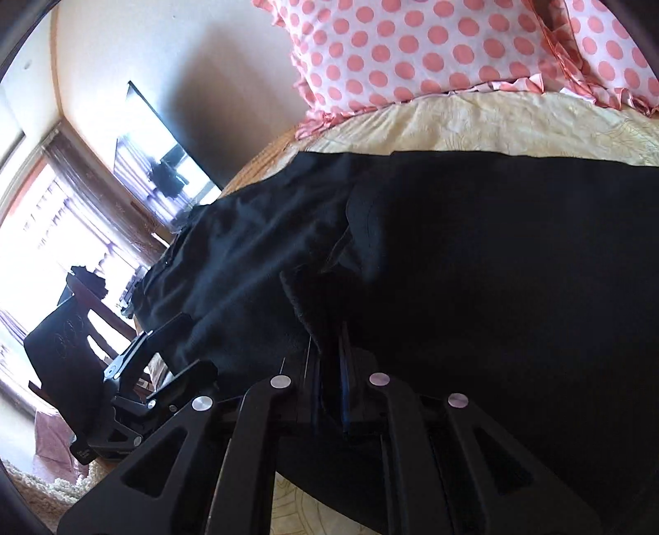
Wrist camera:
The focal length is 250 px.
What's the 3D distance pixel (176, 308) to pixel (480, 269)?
290 millimeters
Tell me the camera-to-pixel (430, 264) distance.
131 millimeters
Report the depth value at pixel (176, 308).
251 millimeters
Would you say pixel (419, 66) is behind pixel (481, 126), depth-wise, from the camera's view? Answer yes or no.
yes
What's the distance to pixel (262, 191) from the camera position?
285 millimeters
